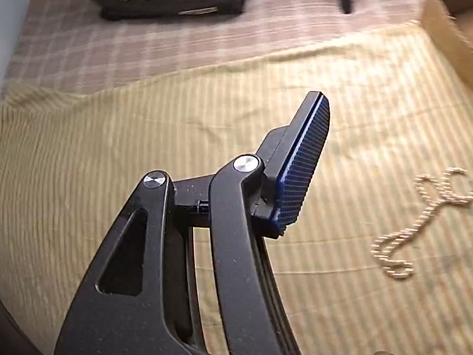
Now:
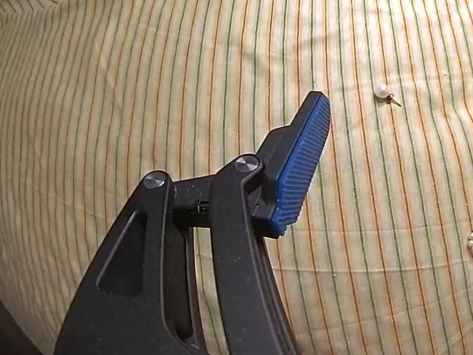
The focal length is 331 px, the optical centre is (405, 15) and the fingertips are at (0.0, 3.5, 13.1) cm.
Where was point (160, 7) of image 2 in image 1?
[144, 101]
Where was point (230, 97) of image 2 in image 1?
[195, 158]
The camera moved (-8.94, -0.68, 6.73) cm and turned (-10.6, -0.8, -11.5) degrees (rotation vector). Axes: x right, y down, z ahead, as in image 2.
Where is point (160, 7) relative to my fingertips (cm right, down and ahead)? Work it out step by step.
Match in image 1: (144, 101)
Lens distortion: too large to triangulate
Depth ≈ 18.7 cm
Right of the camera ≈ -17.5 cm
Down from the camera ≈ -0.6 cm
Offset = (right, down, depth) - fingertips = (-17.5, -0.6, 18.7) - (0.0, 3.5, 13.1) = (-17.5, -4.1, 5.6) cm
Between the fingers? no
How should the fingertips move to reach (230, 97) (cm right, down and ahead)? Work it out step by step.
Match in image 1: (195, 158)
Lens distortion: too large to triangulate
Depth ≈ 17.4 cm
Right of the camera ≈ -10.5 cm
Down from the camera ≈ 4.9 cm
Offset = (right, down, depth) - fingertips = (-10.5, 4.9, 17.4) - (0.0, 3.5, 13.1) = (-10.5, 1.4, 4.3) cm
Between the fingers? no
